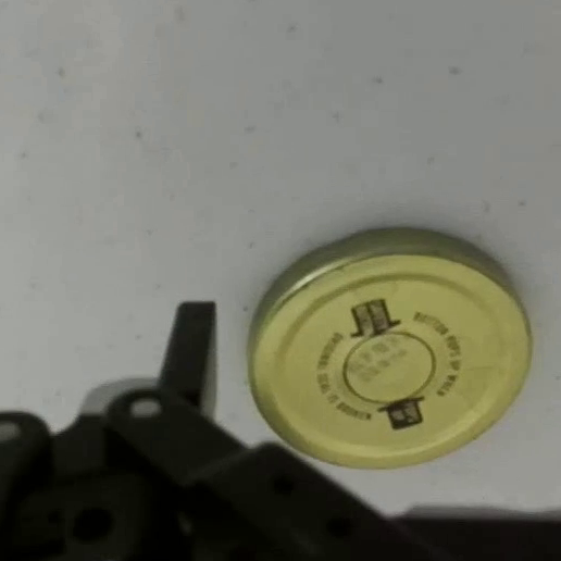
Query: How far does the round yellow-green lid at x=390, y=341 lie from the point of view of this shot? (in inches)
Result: 7 in.
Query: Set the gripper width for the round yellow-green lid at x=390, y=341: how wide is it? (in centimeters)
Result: Close to 6 cm.
